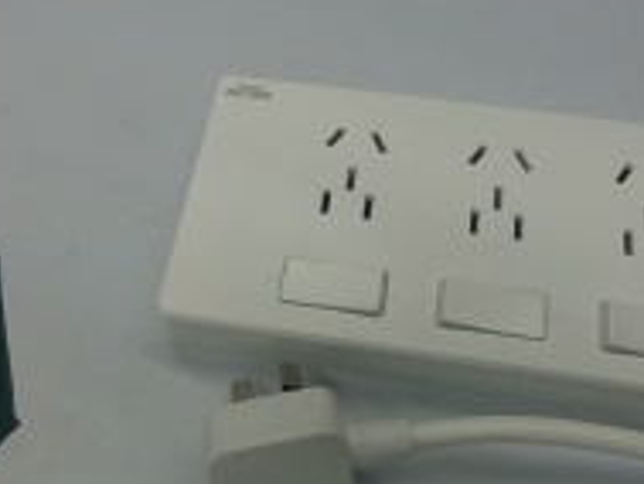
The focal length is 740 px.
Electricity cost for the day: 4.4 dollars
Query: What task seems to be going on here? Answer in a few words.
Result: Plugging into a power strip
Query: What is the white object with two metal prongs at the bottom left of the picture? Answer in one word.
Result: Plug
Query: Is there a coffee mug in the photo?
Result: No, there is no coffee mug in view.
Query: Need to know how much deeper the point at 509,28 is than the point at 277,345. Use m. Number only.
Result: 0.074
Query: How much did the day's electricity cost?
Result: 4.4 dollars
